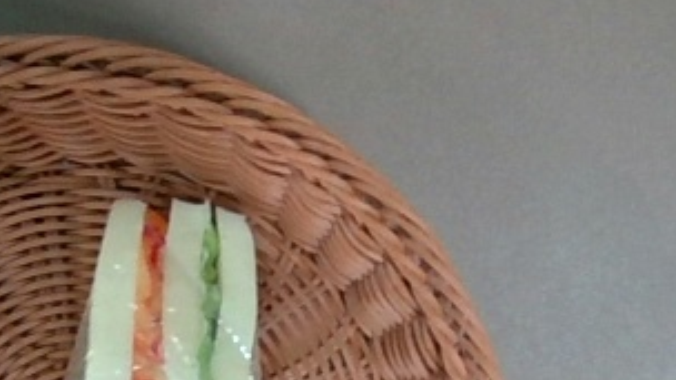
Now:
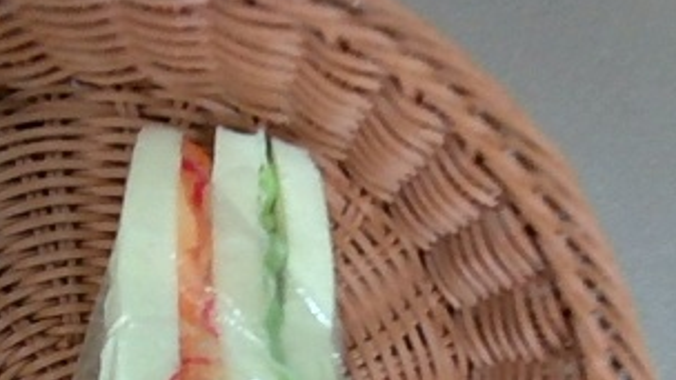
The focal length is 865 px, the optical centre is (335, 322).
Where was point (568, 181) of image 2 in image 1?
[435, 246]
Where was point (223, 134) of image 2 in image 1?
[177, 205]
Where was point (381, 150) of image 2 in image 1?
[299, 216]
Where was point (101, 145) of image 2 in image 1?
[86, 210]
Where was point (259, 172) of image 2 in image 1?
[203, 235]
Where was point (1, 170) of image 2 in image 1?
[10, 230]
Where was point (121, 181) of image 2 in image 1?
[100, 240]
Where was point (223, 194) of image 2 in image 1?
[173, 254]
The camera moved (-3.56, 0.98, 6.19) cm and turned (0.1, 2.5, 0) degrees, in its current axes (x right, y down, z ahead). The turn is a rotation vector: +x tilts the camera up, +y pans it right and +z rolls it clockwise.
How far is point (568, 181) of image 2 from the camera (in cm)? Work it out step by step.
Match in image 1: (435, 246)
Lens distortion: small
Without the rotation = (435, 246) rotated by (-0.1, -2.5, 0) degrees = (397, 248)
Disparity in x = 397 - 568 = -171 px
Pixels from centre = 397 - 335 = 62 px
Depth = (focal length × move right - pixels from centre × move ahead) / disparity = (865 × (-3.56) - 62 × 6.19) / (-171) = (-3079.4 - 383.78) / (-171) = -3463.18 / (-171) = 20.3 cm
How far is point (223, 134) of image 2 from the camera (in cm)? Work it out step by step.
Match in image 1: (177, 205)
Lens distortion: small
Without the rotation = (177, 205) rotated by (-0.1, -2.5, 0) degrees = (138, 205)
Disparity in x = 138 - 223 = -85 px
Pixels from centre = 138 - 335 = -197 px
Depth = (focal length × move right - pixels from centre × move ahead) / disparity = (865 × (-3.56) - (-197) × 6.19) / (-85) = (-3079.4 - (-1219.43)) / (-85) = -1859.97 / (-85) = 21.9 cm
